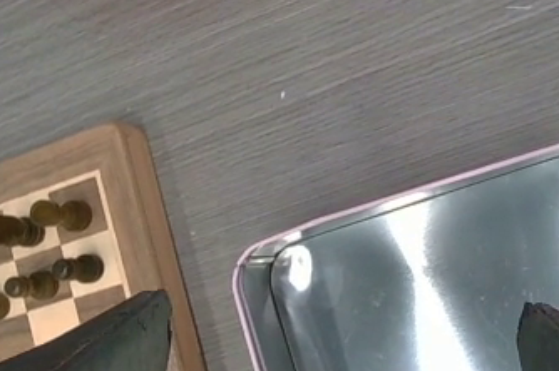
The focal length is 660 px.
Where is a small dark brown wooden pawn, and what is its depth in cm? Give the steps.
Location: (37, 286)
Edges: (5, 284), (59, 284)
Size in pixels = 59 − 5 = 54 px
Real size ≈ 2.8 cm
Distance from the camera = focal length × real size ÷ size in pixels = 660 × 2.8 ÷ 54 = 34.2 cm
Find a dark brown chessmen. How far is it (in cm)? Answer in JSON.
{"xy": [86, 269], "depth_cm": 34.4}
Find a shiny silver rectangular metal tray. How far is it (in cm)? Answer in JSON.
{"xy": [379, 308], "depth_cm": 34.1}
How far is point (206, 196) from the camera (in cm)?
36.5
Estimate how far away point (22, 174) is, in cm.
36.1
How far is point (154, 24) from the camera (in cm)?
37.3
